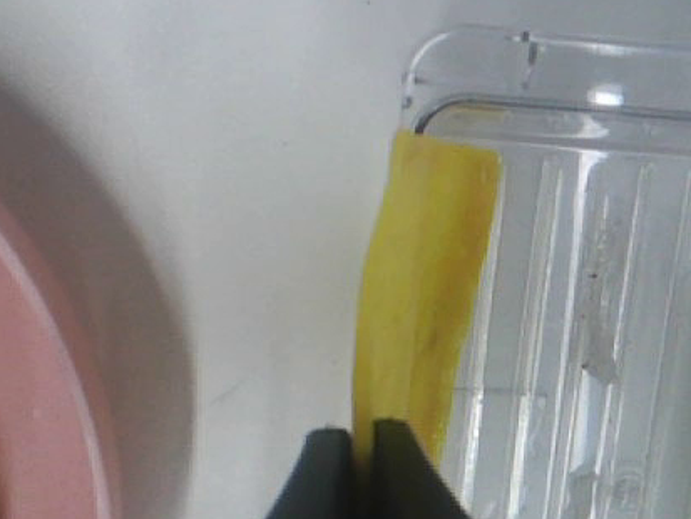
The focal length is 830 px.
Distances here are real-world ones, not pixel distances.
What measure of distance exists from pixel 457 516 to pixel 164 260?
0.12 metres

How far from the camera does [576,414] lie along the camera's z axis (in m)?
0.20

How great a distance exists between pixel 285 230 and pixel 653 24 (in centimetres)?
9.3

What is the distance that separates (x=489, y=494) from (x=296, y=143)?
9.8cm

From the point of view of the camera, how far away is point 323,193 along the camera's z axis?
0.19m

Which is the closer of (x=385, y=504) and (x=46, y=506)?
(x=385, y=504)

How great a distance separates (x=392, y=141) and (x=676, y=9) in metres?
0.07

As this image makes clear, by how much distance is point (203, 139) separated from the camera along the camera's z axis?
186mm

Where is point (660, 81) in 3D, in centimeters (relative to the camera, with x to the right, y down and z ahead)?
(7.0, -4.0, 18.9)

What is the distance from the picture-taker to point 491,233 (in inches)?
7.53

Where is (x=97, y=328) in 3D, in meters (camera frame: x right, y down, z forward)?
(-0.056, 0.016, 0.190)

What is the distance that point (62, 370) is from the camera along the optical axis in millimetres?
173

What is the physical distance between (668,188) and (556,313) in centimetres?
3.9

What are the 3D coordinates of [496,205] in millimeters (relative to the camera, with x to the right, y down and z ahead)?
(34, -12, 190)

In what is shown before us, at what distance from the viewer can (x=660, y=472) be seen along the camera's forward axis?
208 mm

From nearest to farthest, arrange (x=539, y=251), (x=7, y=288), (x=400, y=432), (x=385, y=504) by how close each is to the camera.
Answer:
(x=385, y=504) → (x=400, y=432) → (x=7, y=288) → (x=539, y=251)

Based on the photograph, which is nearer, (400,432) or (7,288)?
(400,432)

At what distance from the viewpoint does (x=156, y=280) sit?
0.624ft

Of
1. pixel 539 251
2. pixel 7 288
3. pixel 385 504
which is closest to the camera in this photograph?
pixel 385 504

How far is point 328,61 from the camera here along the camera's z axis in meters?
0.18

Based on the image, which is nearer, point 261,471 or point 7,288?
point 7,288

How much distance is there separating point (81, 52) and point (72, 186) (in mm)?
29

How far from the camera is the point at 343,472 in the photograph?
0.331 feet
